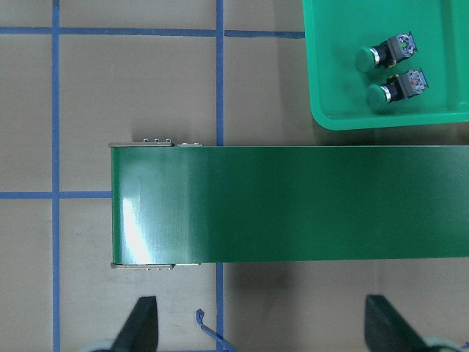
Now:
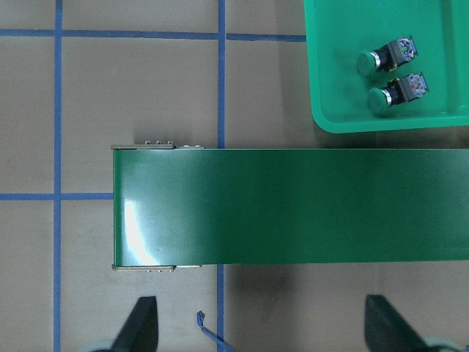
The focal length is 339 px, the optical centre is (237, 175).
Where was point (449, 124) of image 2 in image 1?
[449, 120]
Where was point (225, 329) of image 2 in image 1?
[224, 327]
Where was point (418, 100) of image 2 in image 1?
[417, 96]
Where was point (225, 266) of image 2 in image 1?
[224, 264]
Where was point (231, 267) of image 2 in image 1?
[230, 265]
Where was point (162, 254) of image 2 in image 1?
[161, 252]
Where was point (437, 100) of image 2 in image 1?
[437, 97]
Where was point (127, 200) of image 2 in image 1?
[125, 198]
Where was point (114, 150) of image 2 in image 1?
[112, 148]
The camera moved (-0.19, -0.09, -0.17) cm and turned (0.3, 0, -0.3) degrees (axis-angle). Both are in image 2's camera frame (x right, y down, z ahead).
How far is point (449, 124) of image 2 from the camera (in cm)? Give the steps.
Same point in image 1: (449, 120)
Lens distortion: small
Corrected for the turn = (449, 120) rotated by (-0.3, 0, 0.3) degrees = (449, 123)
Parallax in y = 123 - 124 = -1 px, too small to triangulate
Depth ≈ 49.4 cm
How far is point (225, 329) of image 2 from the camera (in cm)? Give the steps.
Same point in image 1: (224, 327)
Lens distortion: small
Corrected for the turn = (224, 327) rotated by (-0.3, 0, 0.3) degrees = (223, 329)
Parallax in x = 223 - 225 = -2 px, too small to triangulate
Depth ≈ 50.7 cm
